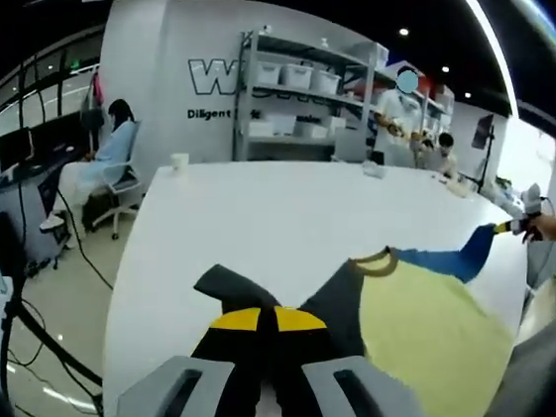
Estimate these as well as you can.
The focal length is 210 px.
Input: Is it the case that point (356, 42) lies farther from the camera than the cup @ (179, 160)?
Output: yes
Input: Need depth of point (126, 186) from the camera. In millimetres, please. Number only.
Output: 1431
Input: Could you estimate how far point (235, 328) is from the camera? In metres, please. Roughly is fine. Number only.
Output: 0.08
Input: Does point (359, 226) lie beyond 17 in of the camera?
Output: yes
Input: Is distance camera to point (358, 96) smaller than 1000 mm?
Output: no
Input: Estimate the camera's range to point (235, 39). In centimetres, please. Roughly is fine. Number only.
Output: 190
